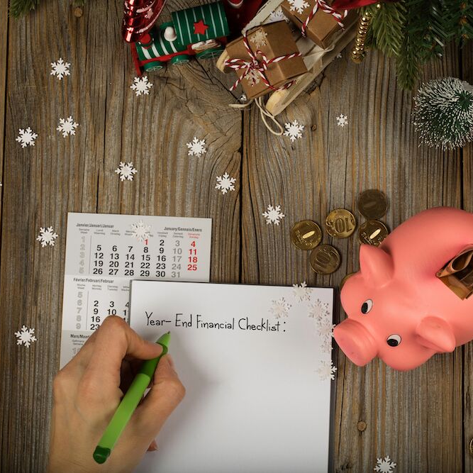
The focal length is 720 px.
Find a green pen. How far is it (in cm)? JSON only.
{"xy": [129, 404], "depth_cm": 45.8}
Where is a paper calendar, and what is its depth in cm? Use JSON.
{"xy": [123, 264], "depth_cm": 53.1}
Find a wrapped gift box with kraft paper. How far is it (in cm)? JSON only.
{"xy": [264, 59], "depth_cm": 48.5}
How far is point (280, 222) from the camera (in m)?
0.54
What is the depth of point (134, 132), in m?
0.54
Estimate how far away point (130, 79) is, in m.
0.54
